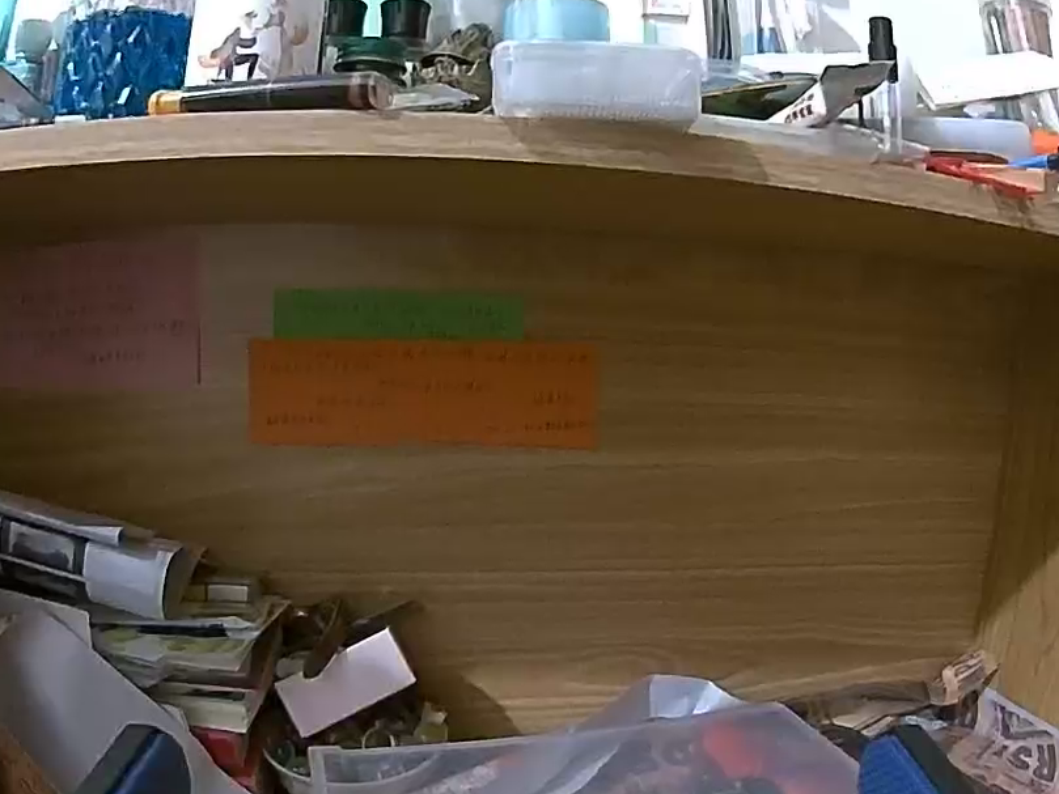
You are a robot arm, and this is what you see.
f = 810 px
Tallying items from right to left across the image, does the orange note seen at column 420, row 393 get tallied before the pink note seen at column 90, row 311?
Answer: Yes
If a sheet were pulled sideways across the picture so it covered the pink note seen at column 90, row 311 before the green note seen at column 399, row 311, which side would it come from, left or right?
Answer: Left
